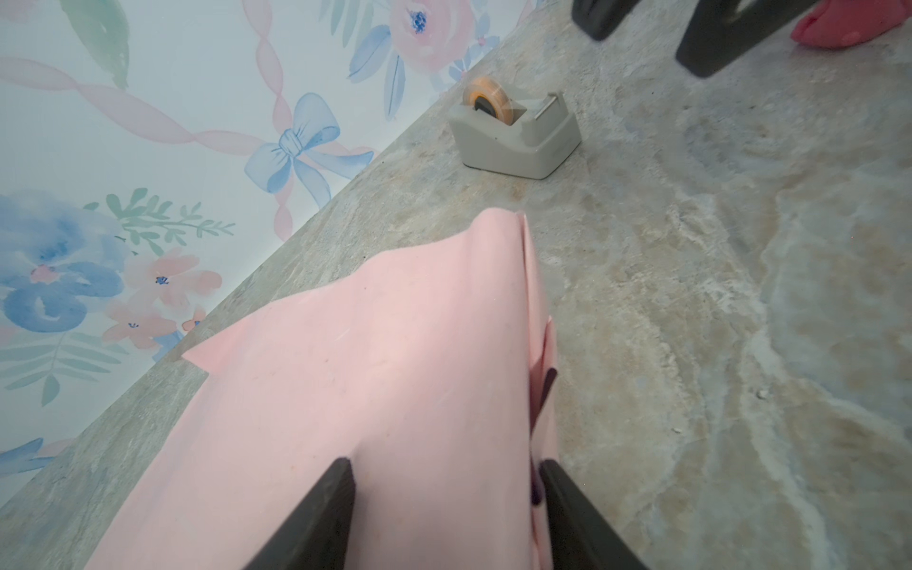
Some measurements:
If you measured the grey tape dispenser at pixel (516, 138) with a tape, what would you get along its longest side?
12.0 centimetres
